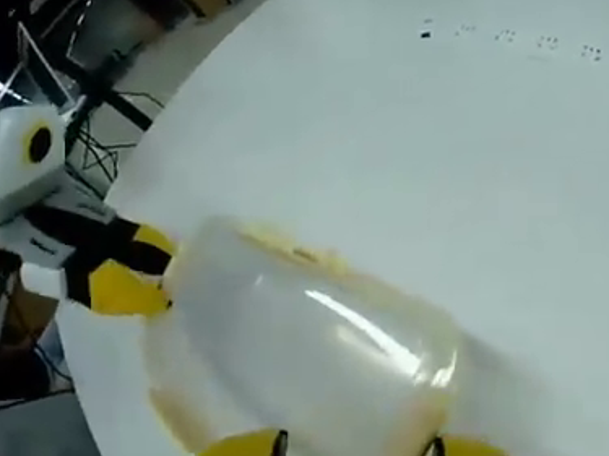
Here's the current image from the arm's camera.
**Work out how far point (294, 5) is from the camera's viewpoint.**
Roughly 21.7 inches.

**What's the range from the camera to point (476, 91)?**
Roughly 9.3 inches.

**If I'm looking through this camera, how far away is point (465, 382)?**
Roughly 6.0 inches.

**I need to know: is point (207, 189) nearer the camera than point (99, 64) is?**
Yes.

**how far away is point (358, 77) from the camera in this shot**
Roughly 12.7 inches.

**Need depth of point (293, 93) from the camera.**
Roughly 14.5 inches.

**Give me the direct distance from point (293, 93) to point (476, 91).**
Roughly 8.0 inches.

